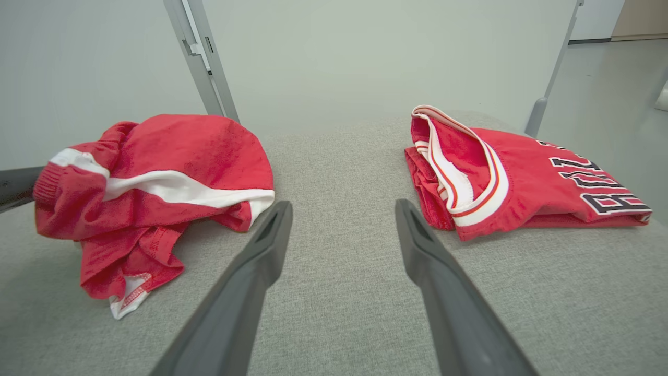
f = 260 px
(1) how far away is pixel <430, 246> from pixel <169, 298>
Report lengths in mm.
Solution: 216 millimetres
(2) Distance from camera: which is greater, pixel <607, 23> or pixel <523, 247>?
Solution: pixel <607, 23>
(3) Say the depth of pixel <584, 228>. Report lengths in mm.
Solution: 233 millimetres
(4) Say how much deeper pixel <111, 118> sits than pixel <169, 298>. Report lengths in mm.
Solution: 481 millimetres
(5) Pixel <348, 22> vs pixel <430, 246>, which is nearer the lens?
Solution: pixel <430, 246>
